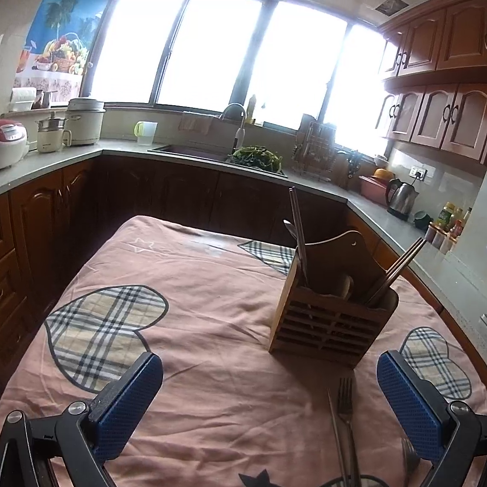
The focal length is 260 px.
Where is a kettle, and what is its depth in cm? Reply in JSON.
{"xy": [401, 204], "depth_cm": 141.6}
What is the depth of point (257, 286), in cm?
49.4
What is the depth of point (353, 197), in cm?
149.1
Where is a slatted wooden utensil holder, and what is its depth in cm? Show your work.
Pixel: (314, 324)
Edge pixels: (321, 359), (359, 232)
Size in the image = sqrt((359 - 321)^2 + (359 - 232)^2) = 133 px
Real size: about 18.9 cm
Distance from the camera = focal length * real size / size in the image = 260 * 18.9 / 133 = 36.9 cm
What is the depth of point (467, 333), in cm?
50.7
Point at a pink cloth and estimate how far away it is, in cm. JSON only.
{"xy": [233, 410], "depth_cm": 27.0}
